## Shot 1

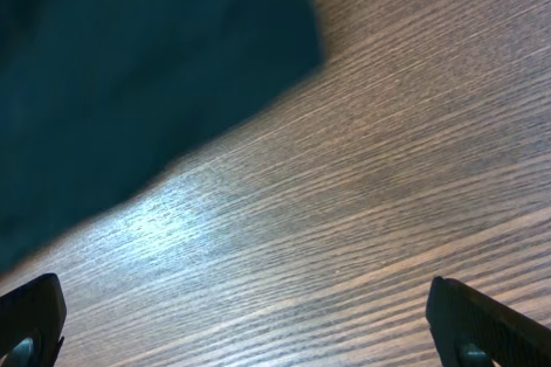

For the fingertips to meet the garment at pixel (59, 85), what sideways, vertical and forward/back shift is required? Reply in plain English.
The hand-frame displacement from the fingertips to the garment at pixel (59, 85) is 115 millimetres to the left, 16 millimetres up and 145 millimetres forward.
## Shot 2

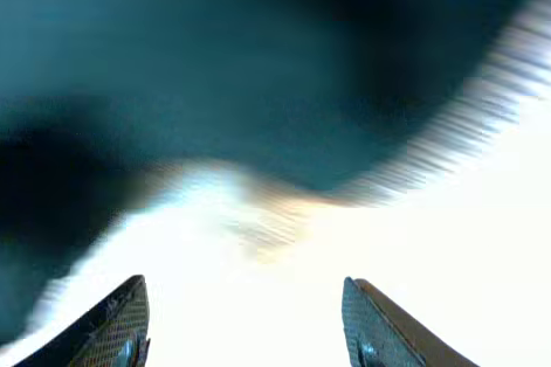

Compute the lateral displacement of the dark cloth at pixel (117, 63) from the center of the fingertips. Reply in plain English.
For the fingers to line up with the dark cloth at pixel (117, 63), the hand should shift 38 millimetres to the left.
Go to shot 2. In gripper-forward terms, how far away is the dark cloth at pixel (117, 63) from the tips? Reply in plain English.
The gripper's remaining advance to be level with the dark cloth at pixel (117, 63) is 35 millimetres.
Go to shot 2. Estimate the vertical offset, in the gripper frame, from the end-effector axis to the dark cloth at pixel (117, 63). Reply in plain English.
In the eye-in-hand camera, the up/down gap between the gripper's aim and the dark cloth at pixel (117, 63) is 50 millimetres up.
